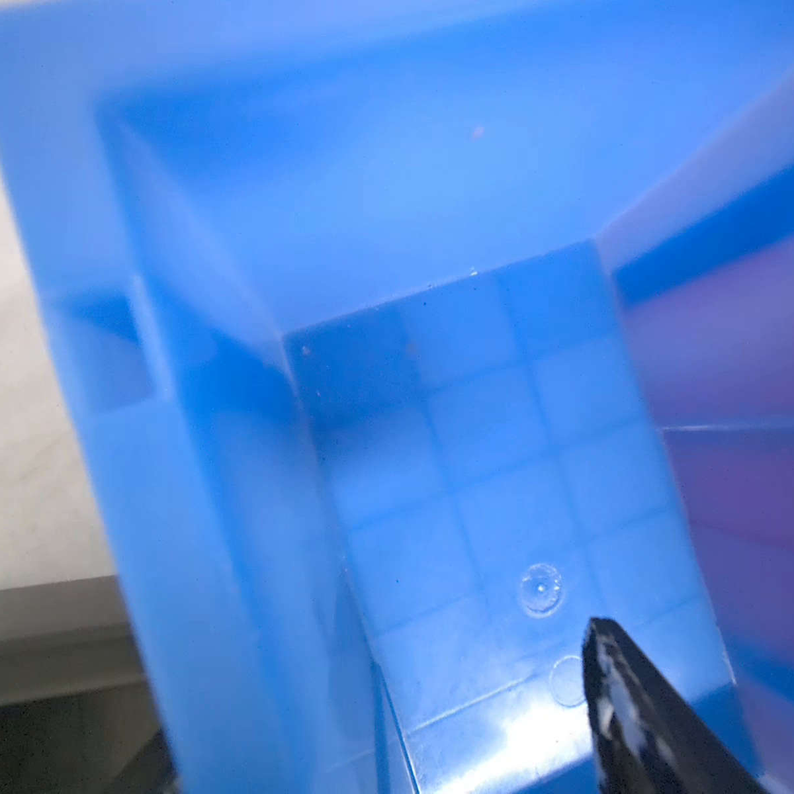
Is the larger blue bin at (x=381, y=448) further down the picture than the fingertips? Nope
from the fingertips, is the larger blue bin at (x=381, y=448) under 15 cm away Yep
